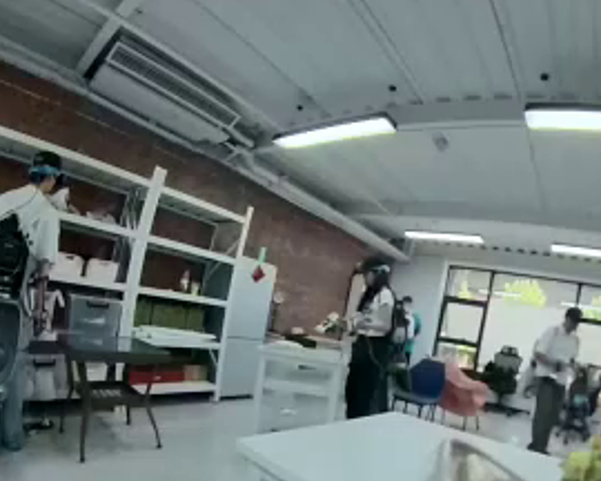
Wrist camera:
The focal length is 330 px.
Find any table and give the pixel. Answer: 370,459
